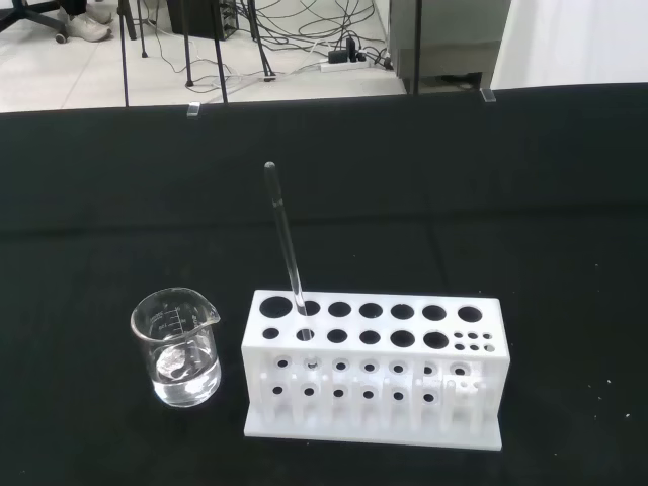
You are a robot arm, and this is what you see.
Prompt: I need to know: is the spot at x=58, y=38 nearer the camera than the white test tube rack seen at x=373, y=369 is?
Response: no

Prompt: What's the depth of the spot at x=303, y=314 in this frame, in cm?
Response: 55.9 centimetres

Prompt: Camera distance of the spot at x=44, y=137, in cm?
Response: 97.9 centimetres

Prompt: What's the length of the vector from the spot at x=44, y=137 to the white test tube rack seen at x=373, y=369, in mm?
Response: 705 millimetres

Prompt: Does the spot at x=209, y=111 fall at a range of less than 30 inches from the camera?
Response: no

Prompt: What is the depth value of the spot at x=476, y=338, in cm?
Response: 53.3 centimetres

